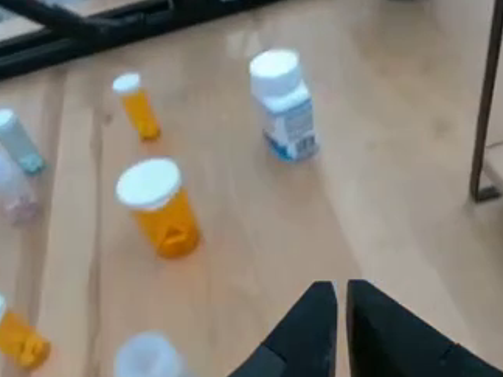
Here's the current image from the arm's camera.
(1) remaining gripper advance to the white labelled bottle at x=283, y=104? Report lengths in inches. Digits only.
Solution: 11.9
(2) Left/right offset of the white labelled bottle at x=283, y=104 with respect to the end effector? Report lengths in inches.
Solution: left by 0.6
